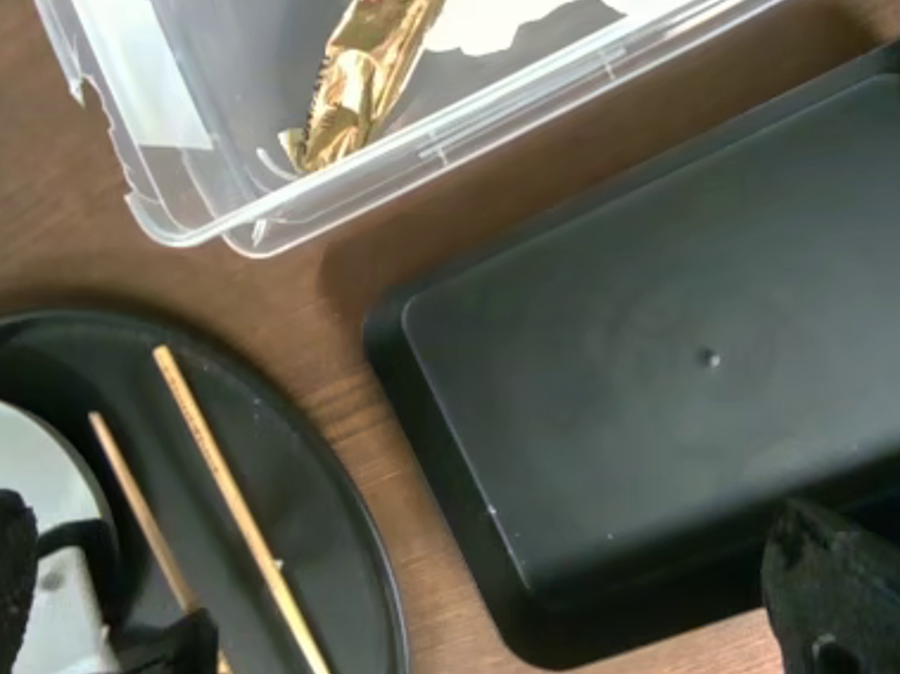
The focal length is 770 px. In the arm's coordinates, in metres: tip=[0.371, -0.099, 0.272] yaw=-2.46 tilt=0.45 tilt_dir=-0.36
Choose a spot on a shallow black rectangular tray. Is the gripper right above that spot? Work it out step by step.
Shallow black rectangular tray: pixel (810, 316)
Where the gripper would land: (536, 306)
Gap right in the image ≈ 0.118 m
Gap up in the image ≈ 0.000 m
Image right, in the arm's axes = (cos(yaw), sin(yaw)) = (cos(-2.46), sin(-2.46)) = (-0.777, -0.630)
Image up, in the arm's axes = (-sin(yaw), cos(yaw)) = (0.630, -0.777)
Move = gap right × image right + gap up × image up = 0.118 × (-0.777, -0.630) + 0.000 × (0.630, -0.777) = (-0.092, -0.074) m
Target = tip + move = (0.371, -0.099) + (-0.092, -0.074) = (0.279, -0.173) m
Distance to move = √((-0.092)² + (-0.074)²) = 0.118 m
Lined up (within 0.02 m)? 0.118 ≥ 0.02, so no
